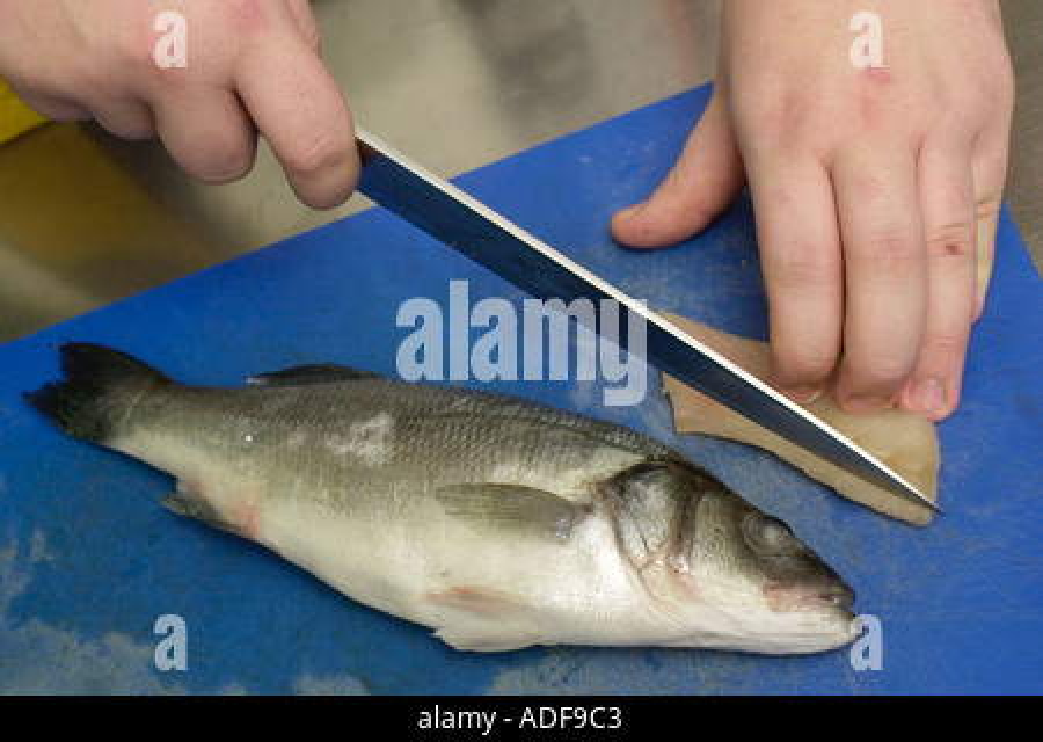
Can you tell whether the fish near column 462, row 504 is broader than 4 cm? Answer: Yes.
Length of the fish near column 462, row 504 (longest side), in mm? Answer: It comes to about 257 mm.
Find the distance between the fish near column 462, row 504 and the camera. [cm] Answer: It's about 42.1 cm away.
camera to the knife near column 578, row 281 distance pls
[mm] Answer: Maybe 428 mm.
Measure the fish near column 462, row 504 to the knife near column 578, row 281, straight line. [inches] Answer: They're about 3.0 in apart.
